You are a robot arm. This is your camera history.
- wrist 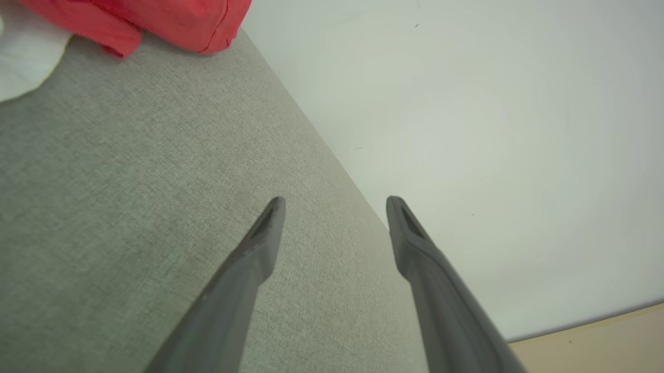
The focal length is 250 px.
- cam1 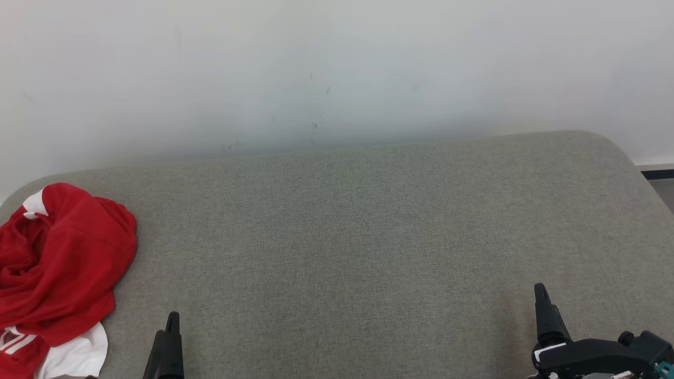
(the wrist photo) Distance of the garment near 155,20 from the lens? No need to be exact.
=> That's 14 cm.
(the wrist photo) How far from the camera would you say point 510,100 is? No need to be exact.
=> It's roughly 56 cm from the lens.
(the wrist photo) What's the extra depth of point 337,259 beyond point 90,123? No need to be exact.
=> That's about 14 cm.
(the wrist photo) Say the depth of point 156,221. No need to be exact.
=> Roughly 12 cm from the viewpoint.
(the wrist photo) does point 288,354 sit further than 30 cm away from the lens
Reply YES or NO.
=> NO
